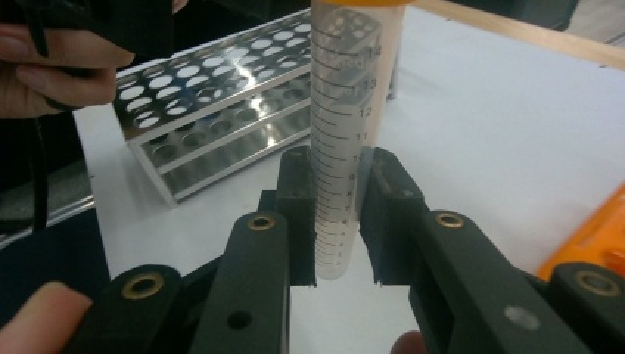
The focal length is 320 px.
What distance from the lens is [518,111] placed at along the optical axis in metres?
0.300

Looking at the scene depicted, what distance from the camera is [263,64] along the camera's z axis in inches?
10.31

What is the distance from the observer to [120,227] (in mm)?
253

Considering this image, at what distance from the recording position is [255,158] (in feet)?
0.911

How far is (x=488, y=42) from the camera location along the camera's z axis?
0.401 meters

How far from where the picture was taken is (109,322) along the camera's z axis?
0.051m

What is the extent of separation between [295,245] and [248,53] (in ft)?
0.789

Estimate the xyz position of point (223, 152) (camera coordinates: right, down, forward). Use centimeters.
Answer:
(-7.4, -2.0, 26.8)

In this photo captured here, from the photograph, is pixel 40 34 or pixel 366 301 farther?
pixel 366 301

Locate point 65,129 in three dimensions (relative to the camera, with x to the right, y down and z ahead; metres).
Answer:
(-0.876, -0.170, 1.130)

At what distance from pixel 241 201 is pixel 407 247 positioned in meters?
0.198

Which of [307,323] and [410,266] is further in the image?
[307,323]

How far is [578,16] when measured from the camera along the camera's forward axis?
1.911 m

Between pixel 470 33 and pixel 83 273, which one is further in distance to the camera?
pixel 470 33

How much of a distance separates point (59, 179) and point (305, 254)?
1481 mm

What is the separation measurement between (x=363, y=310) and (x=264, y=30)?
264mm

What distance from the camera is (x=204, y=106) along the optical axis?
0.745 feet
